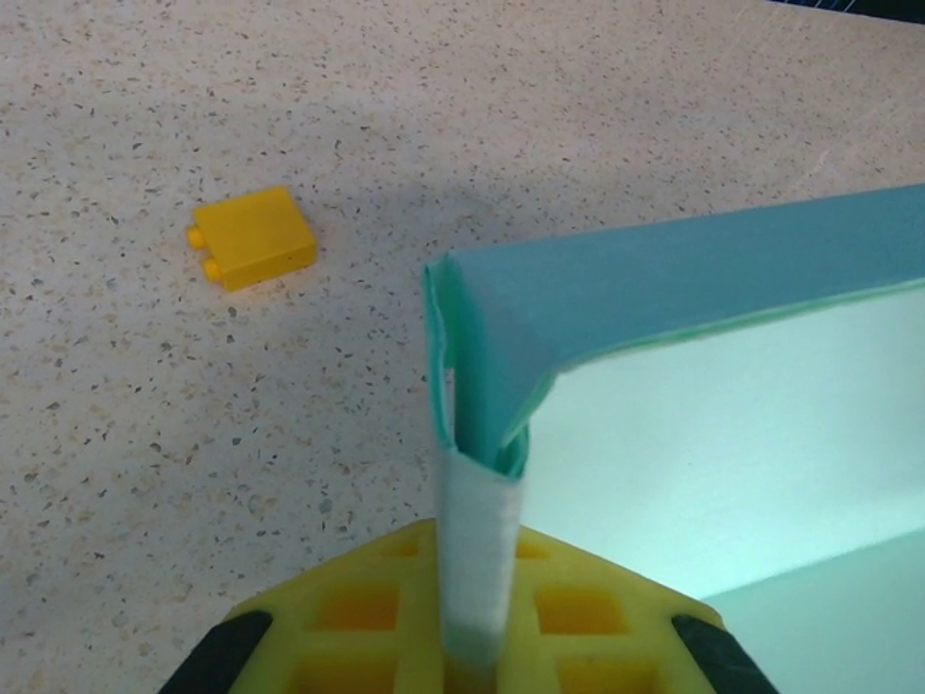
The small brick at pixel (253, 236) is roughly 4 cm across.
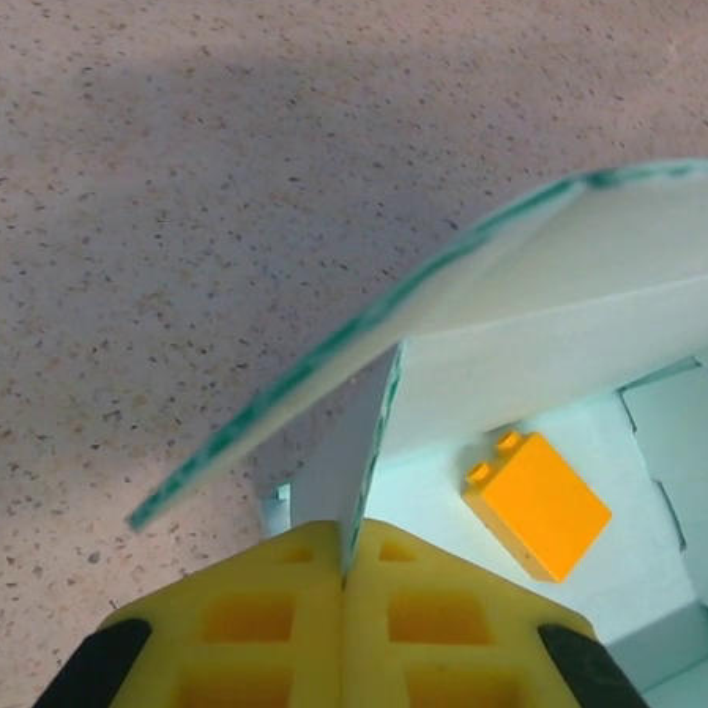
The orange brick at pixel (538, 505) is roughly 4 cm across.
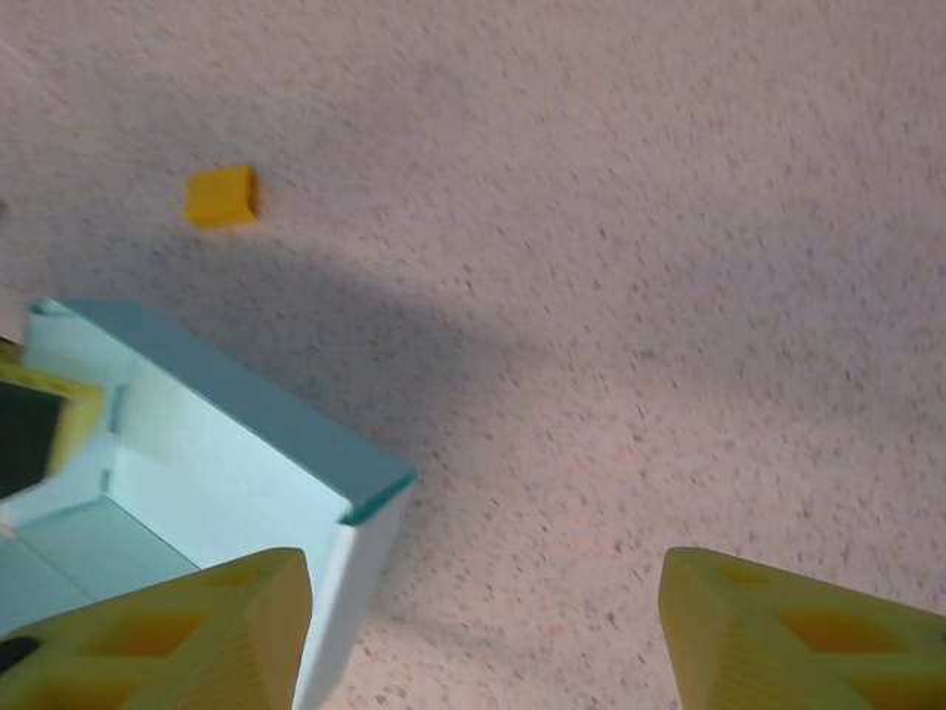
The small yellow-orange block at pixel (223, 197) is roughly 4 cm across.
